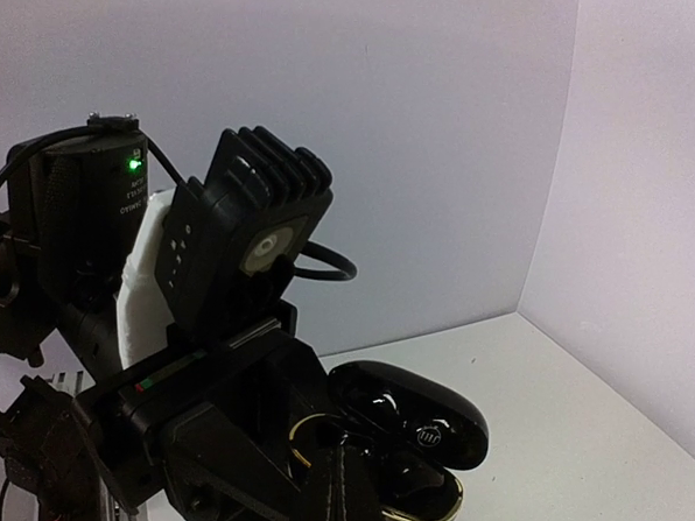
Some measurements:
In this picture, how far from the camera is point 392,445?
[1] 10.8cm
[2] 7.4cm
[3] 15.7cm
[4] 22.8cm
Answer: 1
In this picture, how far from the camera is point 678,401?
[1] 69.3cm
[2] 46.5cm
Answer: 2
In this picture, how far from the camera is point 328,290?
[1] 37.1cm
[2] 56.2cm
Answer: 2
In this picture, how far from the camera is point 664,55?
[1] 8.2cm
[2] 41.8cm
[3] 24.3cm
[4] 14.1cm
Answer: 2
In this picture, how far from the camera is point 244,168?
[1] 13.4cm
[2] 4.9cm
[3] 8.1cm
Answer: 3
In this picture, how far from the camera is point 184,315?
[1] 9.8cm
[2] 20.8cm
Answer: 1
